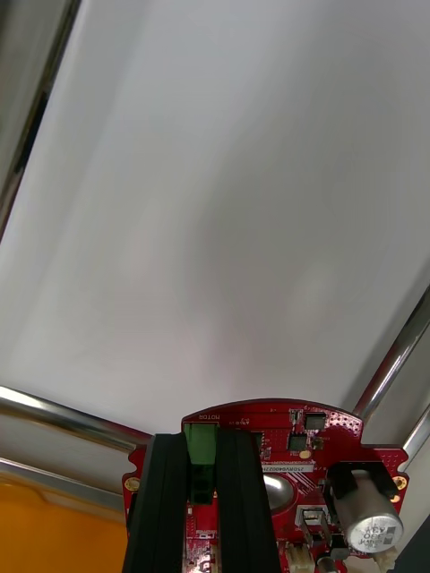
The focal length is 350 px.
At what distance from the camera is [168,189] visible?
166 mm

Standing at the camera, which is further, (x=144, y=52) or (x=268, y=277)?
(x=268, y=277)

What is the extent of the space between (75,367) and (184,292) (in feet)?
0.23

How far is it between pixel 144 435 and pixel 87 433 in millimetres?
31

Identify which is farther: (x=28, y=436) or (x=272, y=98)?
(x=28, y=436)

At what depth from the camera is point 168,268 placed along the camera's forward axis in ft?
0.58

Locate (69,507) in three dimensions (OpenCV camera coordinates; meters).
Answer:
(-0.083, 0.139, 0.211)

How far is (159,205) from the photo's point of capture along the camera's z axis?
0.551 ft

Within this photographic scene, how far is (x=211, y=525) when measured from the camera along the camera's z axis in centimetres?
11.0

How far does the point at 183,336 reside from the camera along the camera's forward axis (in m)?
0.19

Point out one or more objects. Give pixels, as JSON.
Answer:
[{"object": "round red circuit board", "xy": [305, 448]}]

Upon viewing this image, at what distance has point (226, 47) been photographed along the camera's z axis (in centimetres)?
15.3

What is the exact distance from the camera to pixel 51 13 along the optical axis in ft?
0.45

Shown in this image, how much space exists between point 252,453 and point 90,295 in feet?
0.38

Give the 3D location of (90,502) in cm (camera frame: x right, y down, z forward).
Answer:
(-7.0, 13.6, 21.0)

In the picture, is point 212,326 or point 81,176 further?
point 212,326

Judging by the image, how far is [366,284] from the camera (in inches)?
7.40

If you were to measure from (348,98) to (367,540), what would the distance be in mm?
171
